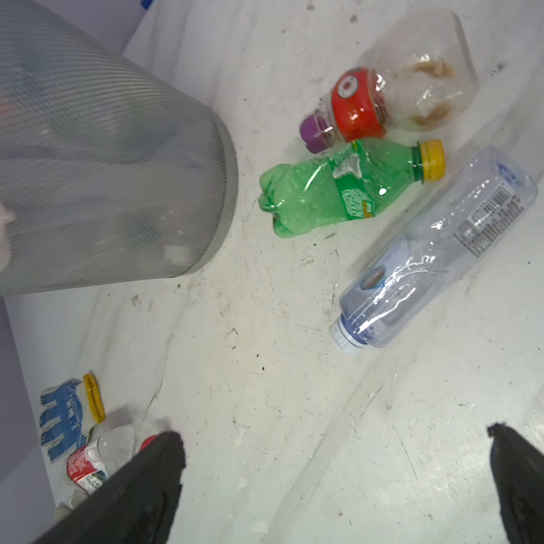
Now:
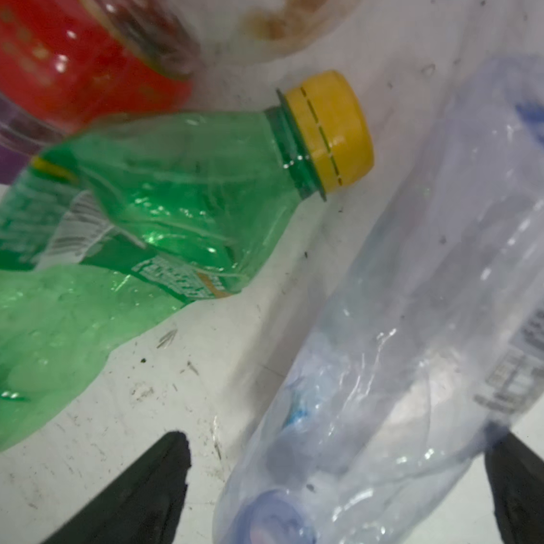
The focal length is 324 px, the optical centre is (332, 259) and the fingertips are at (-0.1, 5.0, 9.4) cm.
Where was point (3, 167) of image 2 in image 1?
[315, 146]
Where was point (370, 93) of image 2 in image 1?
[453, 152]
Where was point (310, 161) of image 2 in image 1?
[422, 166]
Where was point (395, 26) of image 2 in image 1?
[467, 130]
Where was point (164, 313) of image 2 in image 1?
[337, 220]
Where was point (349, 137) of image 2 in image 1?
[437, 162]
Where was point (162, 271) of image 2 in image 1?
[349, 197]
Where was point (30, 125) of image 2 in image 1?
[334, 135]
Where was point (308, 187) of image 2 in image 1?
[418, 177]
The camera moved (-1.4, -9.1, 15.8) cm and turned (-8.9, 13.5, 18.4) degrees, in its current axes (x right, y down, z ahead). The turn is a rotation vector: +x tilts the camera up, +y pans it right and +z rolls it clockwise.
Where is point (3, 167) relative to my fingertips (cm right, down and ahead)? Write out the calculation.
In image 1: (315, 146)
Lens distortion: small
With the camera's turn undone = (315, 146) rotated by (8.9, -13.5, -18.4) degrees = (184, 104)
Disparity in x = 184 - 3 = 181 px
Pixels from centre = 184 - 332 = -148 px
Depth = (focal length · move right - pixels from centre · move ahead) / disparity = (324 · (-1.4) - (-148) · 15.8) / 181 = (-453.6 - (-2338.4)) / 181 = 1884.8 / 181 = 10.4 cm
Right of the camera ≈ -10.6 cm
Down from the camera ≈ -2.8 cm
Offset = (right, down, depth) - fingertips = (-10.6, -2.8, 10.4) - (-0.1, 5.0, 9.4) = (-10.5, -7.8, 1.0) cm
Between the fingers? no
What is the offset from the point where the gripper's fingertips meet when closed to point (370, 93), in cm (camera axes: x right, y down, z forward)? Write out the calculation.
In image 1: (453, 152)
Lens distortion: small
With the camera's turn undone = (453, 152) rotated by (8.9, -13.5, -18.4) degrees = (330, 78)
Disparity in x = 330 - 370 = -40 px
Pixels from centre = 330 - 332 = -2 px
Depth = (focal length · move right - pixels from centre · move ahead) / disparity = (324 · (-1.4) - (-2) · 15.8) / (-40) = (-453.6 - (-31.6)) / (-40) = -422 / (-40) = 10.6 cm
Right of the camera ≈ 1.2 cm
Down from the camera ≈ -5.1 cm
Offset = (right, down, depth) - fingertips = (1.2, -5.1, 10.6) - (-0.1, 5.0, 9.4) = (1.3, -10.1, 1.2) cm
Between the fingers? no
